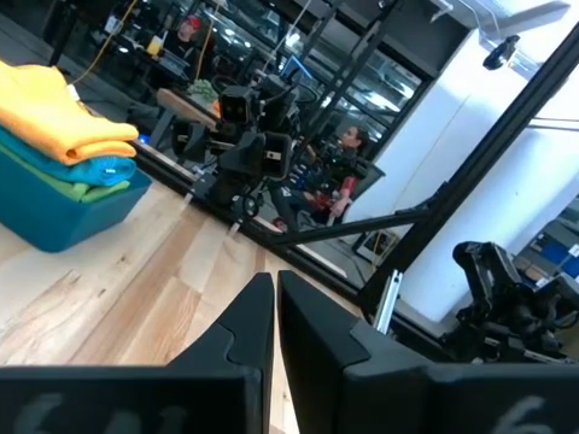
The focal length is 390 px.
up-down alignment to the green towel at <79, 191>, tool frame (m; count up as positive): -0.052
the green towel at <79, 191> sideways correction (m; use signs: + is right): -0.173
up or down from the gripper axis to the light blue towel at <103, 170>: down
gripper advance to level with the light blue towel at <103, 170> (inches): 12.8
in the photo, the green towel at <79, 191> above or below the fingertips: above
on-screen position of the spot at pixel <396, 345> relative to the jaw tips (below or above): below
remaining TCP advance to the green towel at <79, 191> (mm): 290
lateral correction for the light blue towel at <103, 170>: left
